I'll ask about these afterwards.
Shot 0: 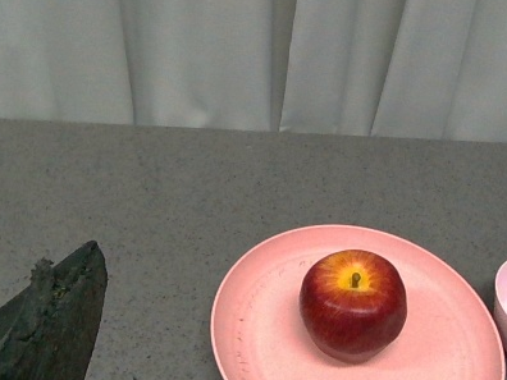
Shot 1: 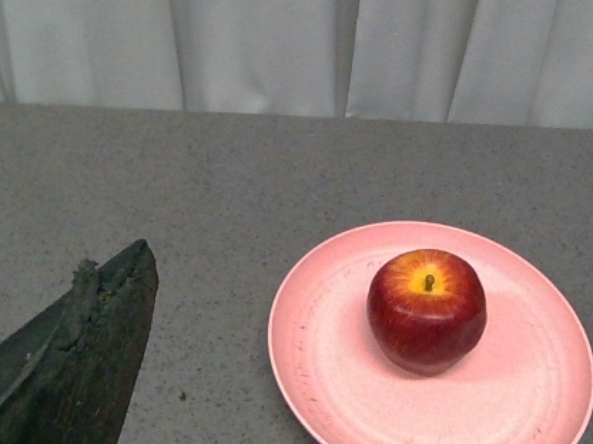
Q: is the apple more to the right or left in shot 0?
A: right
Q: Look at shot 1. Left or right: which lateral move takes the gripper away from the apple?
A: left
